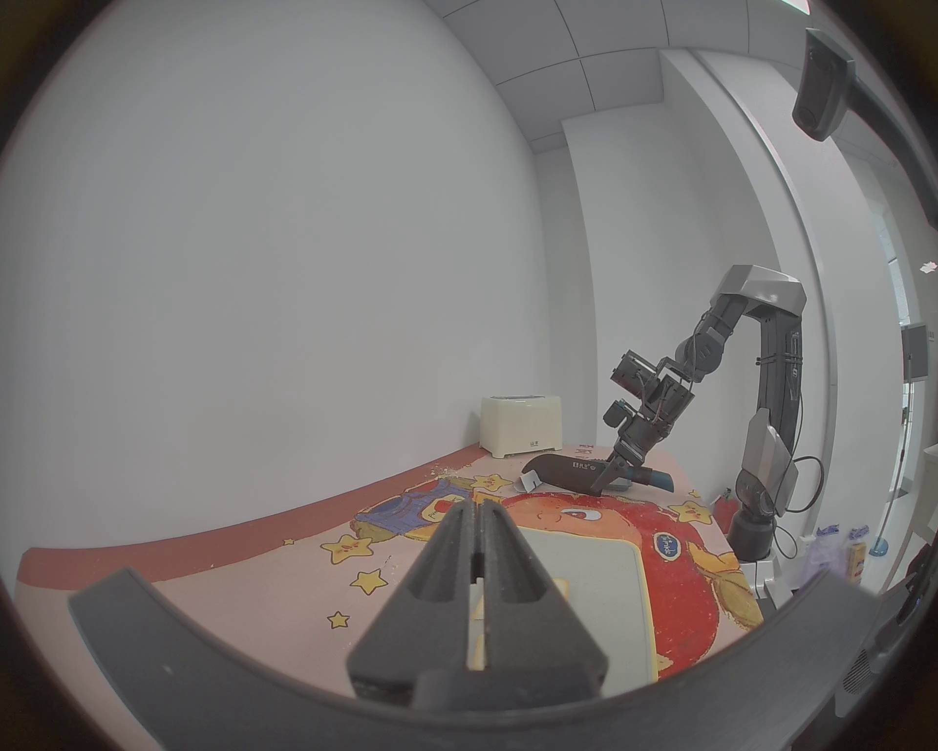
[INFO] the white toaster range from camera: 678 mm
